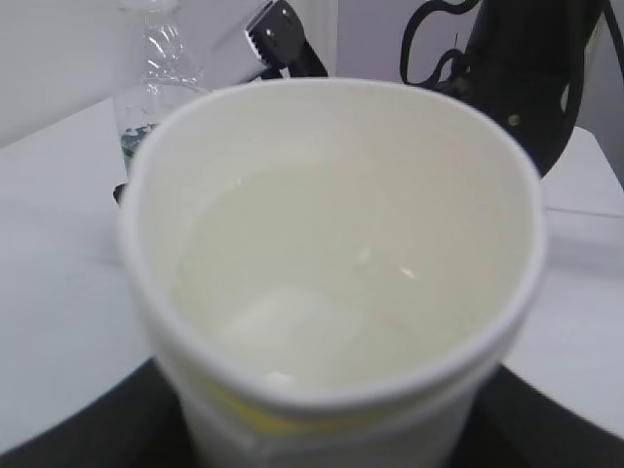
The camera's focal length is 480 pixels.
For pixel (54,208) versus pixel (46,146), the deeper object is pixel (46,146).
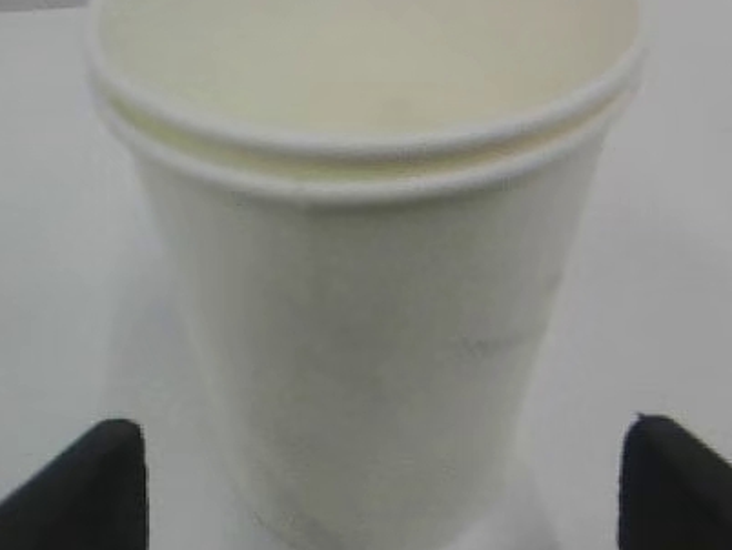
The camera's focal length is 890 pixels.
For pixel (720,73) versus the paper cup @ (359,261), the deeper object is pixel (720,73).
